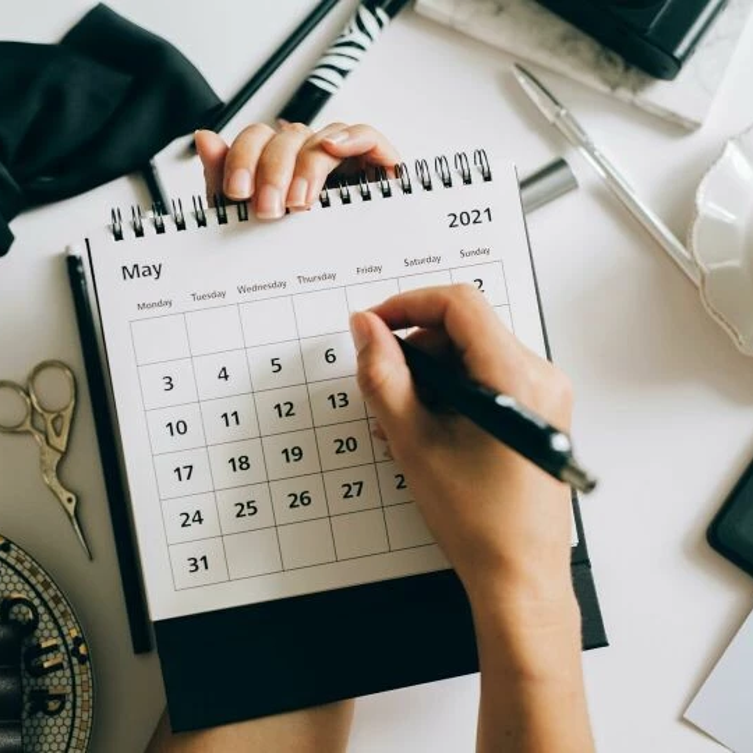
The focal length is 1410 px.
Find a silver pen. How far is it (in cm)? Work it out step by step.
Position in the image: (605, 169)
Endpoints: (513, 63), (697, 280)
Size in pixels = sqrt((697 - 513)^2 + (280 - 63)^2) = 285 px
Physical size ≈ 12.6 cm
Depth = focal length * physical size / size in pixels = 1410 * 12.6 / 285 = 62.3 cm
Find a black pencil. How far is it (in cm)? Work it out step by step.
Position in the image: (109, 460)
Endpoints: (73, 251), (142, 653)
Size in pixels = sqrt((142 - 73)^2 + (653 - 251)^2) = 408 px
Physical size ≈ 17.2 cm
Depth = focal length * physical size / size in pixels = 1410 * 17.2 / 408 = 59.4 cm
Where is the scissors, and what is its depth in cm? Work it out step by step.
Position in the image: (43, 431)
Endpoints: (28, 375), (89, 558)
Size in pixels = sqrt((89 - 28)^2 + (558 - 375)^2) = 193 px
Physical size ≈ 8.2 cm
Depth = focal length * physical size / size in pixels = 1410 * 8.2 / 193 = 59.9 cm
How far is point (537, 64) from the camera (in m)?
0.63
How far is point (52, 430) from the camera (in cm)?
60.0
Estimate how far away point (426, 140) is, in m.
0.63
